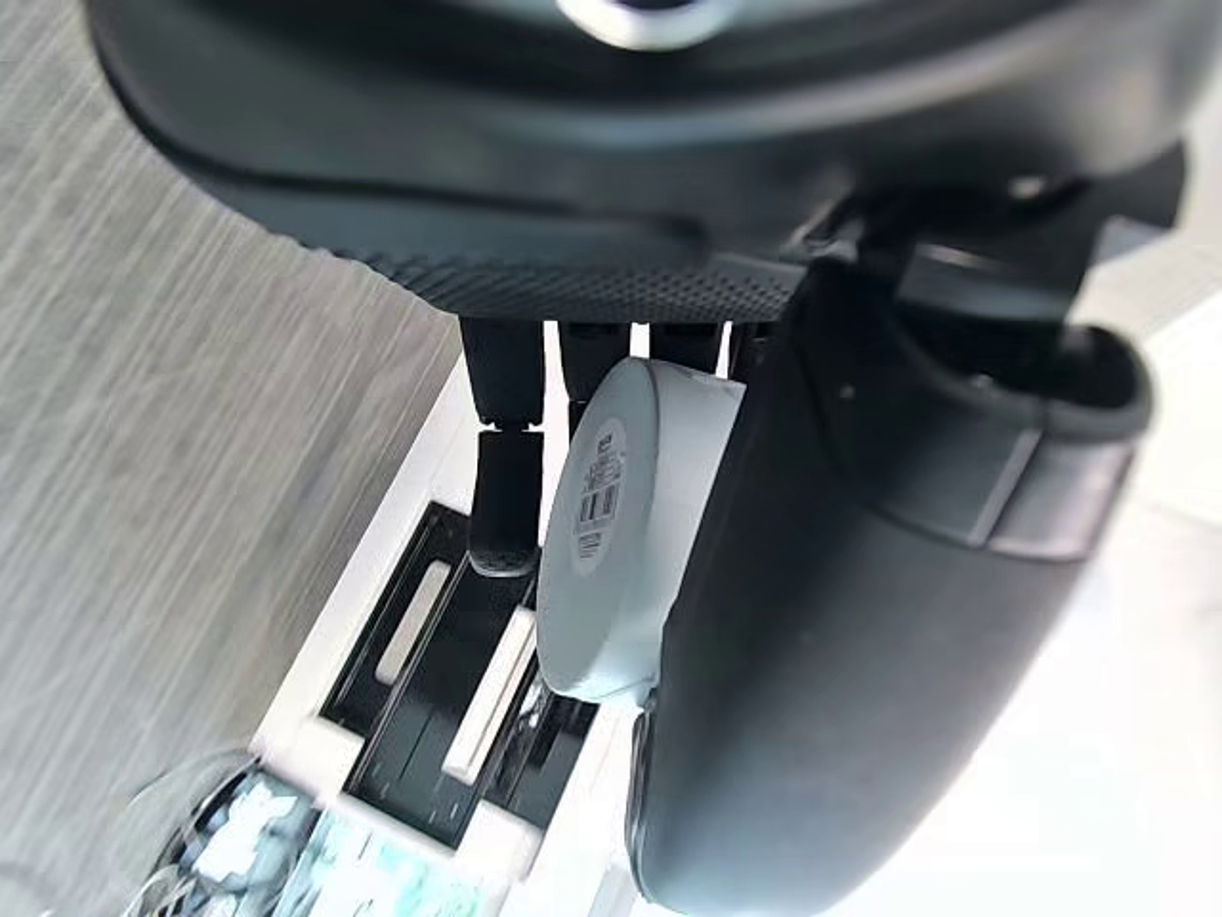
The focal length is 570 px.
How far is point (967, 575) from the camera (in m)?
0.048
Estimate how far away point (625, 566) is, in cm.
9.4
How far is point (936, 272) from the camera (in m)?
0.045
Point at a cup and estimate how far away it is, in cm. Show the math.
Location: (621, 535)
Opposite edges: (573, 697), (672, 364)
Span in pixels = sqrt((672 - 573)**2 + (697 - 364)**2) = 347 px
Physical span ~ 6.4 cm
Depth = focal length * physical span / span in pixels = 570 * 6.4 / 347 = 10.5 cm
